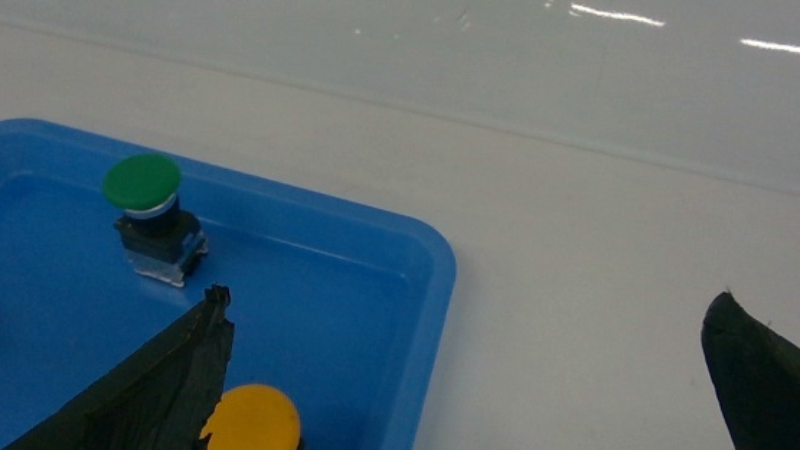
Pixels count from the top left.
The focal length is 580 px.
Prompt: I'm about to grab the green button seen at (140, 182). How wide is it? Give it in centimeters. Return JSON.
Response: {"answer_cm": 3.8}

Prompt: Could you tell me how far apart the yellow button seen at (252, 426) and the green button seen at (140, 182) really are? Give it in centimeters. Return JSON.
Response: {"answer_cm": 14.2}

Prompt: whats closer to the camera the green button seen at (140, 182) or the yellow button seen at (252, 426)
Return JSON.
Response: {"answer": "yellow button"}

